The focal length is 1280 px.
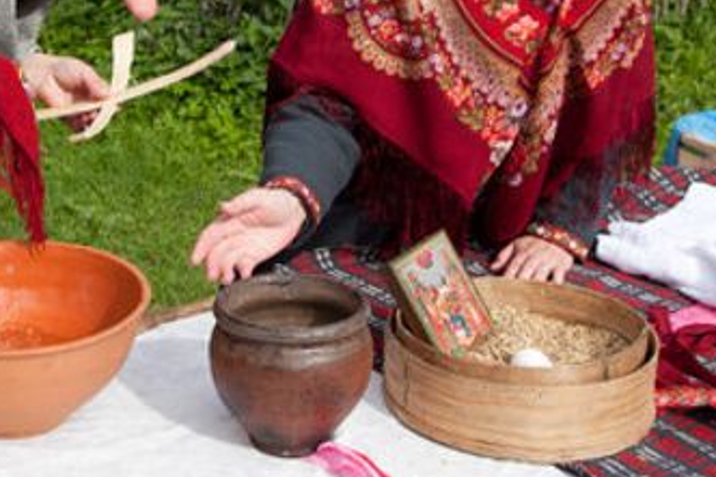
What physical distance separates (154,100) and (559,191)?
3.44m

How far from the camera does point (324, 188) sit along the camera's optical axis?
7.36ft

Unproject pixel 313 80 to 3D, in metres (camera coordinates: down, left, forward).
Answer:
(-0.30, 0.08, 2.41)

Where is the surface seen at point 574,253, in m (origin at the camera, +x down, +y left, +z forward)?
(0.02, -0.40, 2.42)

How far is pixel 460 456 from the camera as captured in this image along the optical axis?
5.76ft

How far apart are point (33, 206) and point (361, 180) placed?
773 millimetres

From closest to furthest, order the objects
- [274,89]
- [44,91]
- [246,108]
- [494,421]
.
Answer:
1. [494,421]
2. [44,91]
3. [274,89]
4. [246,108]

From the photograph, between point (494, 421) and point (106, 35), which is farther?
point (106, 35)

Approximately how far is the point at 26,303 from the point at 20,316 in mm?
22

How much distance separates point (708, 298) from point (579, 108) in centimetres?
43

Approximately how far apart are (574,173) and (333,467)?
38.8 inches

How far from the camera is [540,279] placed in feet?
7.51

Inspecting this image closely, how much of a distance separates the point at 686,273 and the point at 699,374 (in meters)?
0.37

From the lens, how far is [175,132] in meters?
5.38

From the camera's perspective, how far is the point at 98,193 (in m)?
4.89

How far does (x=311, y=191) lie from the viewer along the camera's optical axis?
2.20m

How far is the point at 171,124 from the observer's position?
543 cm

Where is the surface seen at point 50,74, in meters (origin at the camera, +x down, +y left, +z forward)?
(-0.27, 0.51, 2.09)

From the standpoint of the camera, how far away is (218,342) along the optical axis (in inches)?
65.9

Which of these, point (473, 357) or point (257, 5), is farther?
point (257, 5)

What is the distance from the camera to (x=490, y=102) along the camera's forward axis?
241cm

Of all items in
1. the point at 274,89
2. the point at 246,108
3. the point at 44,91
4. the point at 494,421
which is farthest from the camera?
the point at 246,108

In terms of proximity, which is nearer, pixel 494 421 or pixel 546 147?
pixel 494 421
